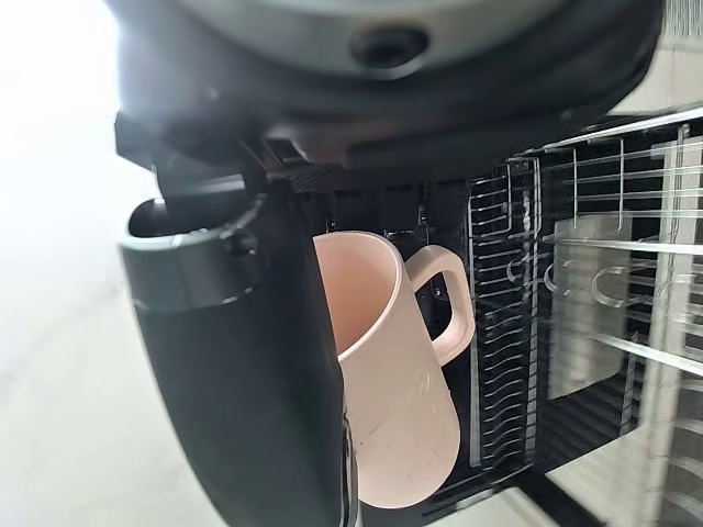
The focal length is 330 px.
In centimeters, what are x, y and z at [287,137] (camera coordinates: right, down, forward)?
(-1.0, -2.2, 5.2)

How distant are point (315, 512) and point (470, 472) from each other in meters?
0.527

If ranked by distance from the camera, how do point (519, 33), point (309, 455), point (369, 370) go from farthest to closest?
point (369, 370), point (309, 455), point (519, 33)

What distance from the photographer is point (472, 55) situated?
1.72 inches

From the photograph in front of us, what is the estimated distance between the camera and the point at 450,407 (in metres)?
0.152

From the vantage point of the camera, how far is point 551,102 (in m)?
0.051

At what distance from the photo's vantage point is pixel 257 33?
0.041 meters

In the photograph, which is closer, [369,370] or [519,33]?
[519,33]

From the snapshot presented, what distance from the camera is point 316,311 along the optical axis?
0.067 metres

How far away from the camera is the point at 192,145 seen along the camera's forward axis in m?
0.053

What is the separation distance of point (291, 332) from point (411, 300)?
0.073 metres

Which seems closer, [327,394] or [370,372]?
[327,394]

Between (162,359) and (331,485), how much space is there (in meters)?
0.047

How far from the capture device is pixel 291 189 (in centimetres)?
6.1

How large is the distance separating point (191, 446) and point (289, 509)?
2.5 cm

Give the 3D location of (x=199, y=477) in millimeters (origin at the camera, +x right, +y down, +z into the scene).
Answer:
(-31, 41, 67)

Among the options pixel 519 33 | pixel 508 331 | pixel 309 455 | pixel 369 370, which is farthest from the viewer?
pixel 508 331

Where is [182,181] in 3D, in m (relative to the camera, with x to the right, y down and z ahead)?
(-0.028, -0.016, 0.055)

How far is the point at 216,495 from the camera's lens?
0.068m

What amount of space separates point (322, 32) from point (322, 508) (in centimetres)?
8.9

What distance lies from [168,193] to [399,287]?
82 millimetres

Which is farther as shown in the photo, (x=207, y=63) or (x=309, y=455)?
(x=309, y=455)

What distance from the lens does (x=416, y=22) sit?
1.59 inches
